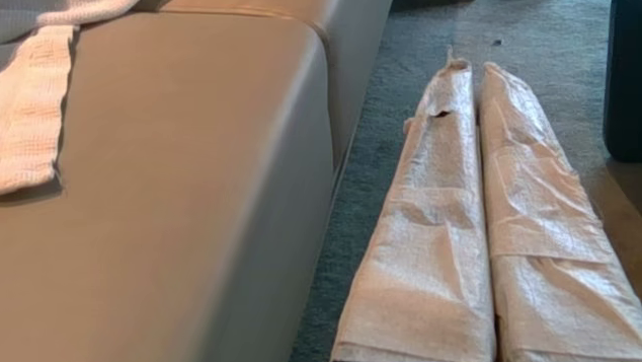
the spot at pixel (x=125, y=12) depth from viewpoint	0.714 metres
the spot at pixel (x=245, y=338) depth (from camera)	0.485 metres
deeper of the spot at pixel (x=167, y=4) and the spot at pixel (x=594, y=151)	The spot at pixel (x=594, y=151)
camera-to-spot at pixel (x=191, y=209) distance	0.479 metres
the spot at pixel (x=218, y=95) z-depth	0.582 metres
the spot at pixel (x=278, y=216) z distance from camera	0.563 metres
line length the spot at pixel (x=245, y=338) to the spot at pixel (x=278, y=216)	0.114 metres
